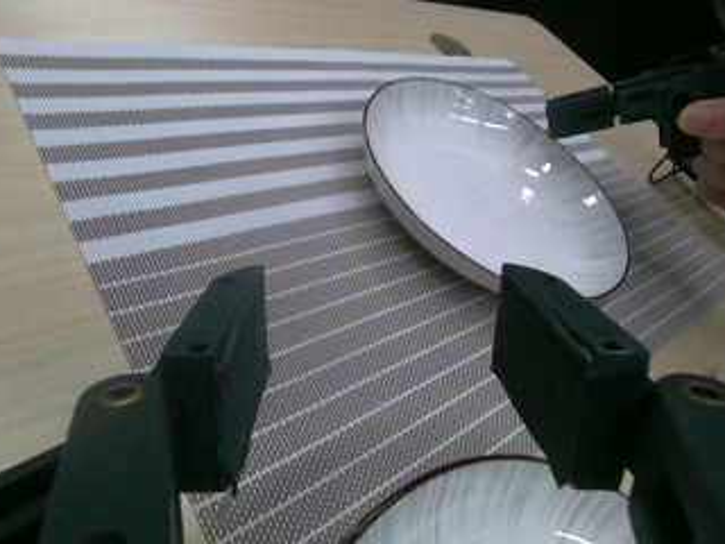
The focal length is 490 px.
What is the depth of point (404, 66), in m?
0.408
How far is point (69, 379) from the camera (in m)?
0.164
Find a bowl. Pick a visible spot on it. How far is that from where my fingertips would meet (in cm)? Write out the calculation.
Where the fingertips would meet: pixel (380, 300), depth ≈ 11.2 cm
Bowl: pixel (485, 189), depth ≈ 32.6 cm
Forward = object depth - fingertip depth = 32.6 - 11.2 = 21.4 cm
Right of the fingertips ≈ 9.1 cm
Down from the fingertips ≈ -6.1 cm
Straight-line distance = sqrt(forward^2 + right^2 + down^2) = sqrt(21.4^2 + 9.1^2 + (-6.1)^2) = 24.0 cm
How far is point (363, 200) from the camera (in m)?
0.280
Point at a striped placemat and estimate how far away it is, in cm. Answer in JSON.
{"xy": [195, 137], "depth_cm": 26.0}
